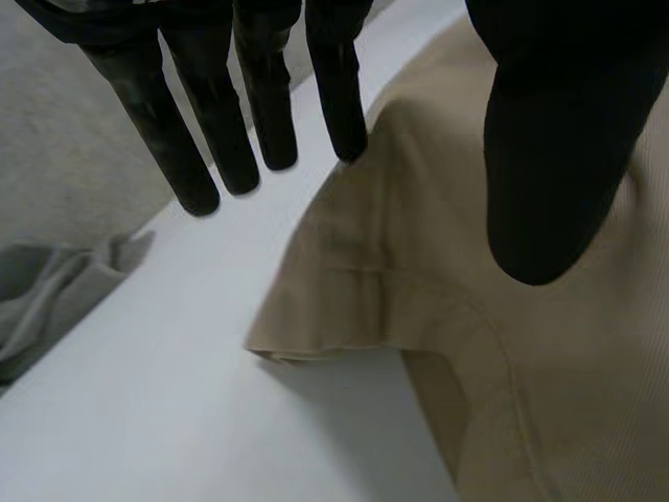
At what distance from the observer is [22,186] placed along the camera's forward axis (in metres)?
0.566

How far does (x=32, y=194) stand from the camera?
1.883ft

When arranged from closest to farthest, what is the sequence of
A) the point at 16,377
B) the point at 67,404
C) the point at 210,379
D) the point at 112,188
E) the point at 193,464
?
the point at 193,464, the point at 210,379, the point at 67,404, the point at 16,377, the point at 112,188

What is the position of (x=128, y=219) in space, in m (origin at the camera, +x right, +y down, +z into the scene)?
(-0.329, -0.056, 0.647)

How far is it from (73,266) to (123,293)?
0.104 metres

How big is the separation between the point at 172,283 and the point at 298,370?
0.754 ft

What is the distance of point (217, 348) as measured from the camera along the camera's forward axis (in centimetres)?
27.9

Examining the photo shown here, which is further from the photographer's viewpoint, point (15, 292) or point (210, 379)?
point (15, 292)

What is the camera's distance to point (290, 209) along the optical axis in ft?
1.216

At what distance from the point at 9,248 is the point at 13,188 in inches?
3.29

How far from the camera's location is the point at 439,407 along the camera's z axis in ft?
0.542

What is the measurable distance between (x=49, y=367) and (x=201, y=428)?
303mm

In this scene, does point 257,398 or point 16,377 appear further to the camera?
point 16,377

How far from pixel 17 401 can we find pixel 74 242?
0.877 ft

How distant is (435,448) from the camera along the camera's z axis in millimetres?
155

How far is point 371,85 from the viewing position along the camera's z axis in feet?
1.614

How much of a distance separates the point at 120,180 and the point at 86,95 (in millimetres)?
125

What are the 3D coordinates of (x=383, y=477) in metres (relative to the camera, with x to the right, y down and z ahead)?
(0.018, 0.086, 0.158)

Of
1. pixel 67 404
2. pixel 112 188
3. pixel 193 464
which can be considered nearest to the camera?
pixel 193 464

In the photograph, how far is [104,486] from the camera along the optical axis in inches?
9.57

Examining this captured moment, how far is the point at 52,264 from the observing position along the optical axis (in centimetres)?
56.1

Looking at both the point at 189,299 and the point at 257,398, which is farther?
the point at 189,299

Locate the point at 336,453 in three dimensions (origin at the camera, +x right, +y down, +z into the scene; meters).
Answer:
(0.000, 0.086, 0.176)
